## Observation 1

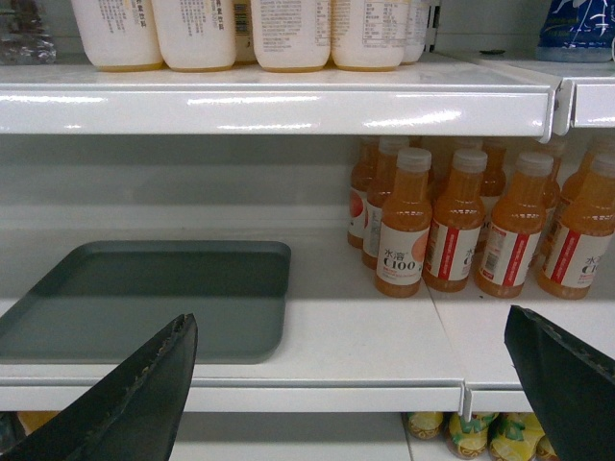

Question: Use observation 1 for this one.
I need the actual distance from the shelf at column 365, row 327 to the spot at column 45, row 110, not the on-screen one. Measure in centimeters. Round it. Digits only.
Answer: 38

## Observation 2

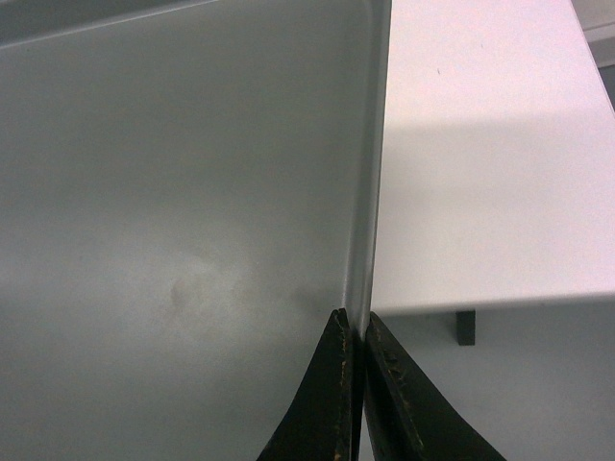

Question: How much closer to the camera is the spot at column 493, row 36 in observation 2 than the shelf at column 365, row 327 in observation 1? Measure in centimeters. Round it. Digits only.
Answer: 19

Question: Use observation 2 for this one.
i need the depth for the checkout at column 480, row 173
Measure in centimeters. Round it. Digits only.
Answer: 26

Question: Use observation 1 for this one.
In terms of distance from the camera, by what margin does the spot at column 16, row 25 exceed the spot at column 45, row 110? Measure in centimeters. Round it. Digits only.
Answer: 12

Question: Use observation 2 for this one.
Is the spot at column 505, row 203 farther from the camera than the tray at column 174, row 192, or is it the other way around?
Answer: spot at column 505, row 203

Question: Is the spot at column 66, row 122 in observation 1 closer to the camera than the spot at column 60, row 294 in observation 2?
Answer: No.

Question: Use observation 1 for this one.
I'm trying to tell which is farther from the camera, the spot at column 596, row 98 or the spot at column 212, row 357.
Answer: spot at column 212, row 357

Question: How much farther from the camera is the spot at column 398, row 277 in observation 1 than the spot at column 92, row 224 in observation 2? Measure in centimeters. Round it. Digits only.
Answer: 38

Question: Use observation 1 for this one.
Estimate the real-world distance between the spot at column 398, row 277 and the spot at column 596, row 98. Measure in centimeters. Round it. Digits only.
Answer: 30

